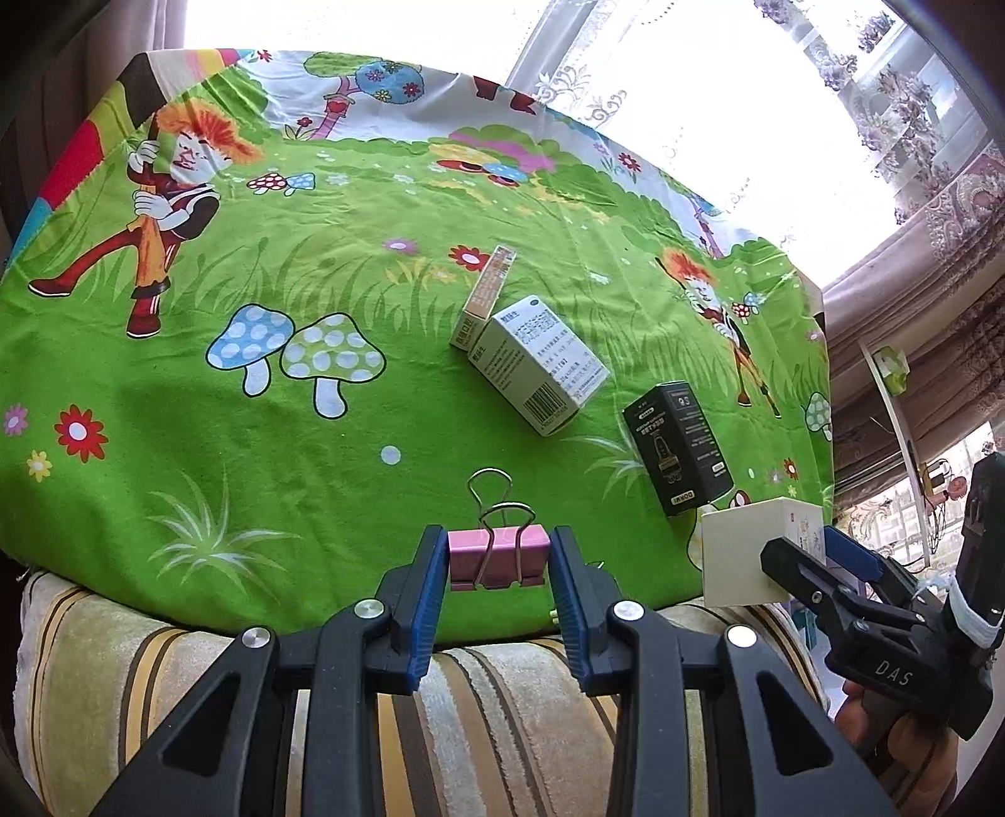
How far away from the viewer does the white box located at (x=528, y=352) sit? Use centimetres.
Around 19.9 centimetres.

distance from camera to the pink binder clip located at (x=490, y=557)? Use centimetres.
Its depth is about 11.2 centimetres.

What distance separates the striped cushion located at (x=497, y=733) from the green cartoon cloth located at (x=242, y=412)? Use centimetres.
I'd say 17.8 centimetres.

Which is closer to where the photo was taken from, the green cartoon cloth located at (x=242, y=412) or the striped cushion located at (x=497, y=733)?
The closer one is the striped cushion.

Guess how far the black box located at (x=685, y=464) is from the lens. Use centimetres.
Depth: 22.4 centimetres.

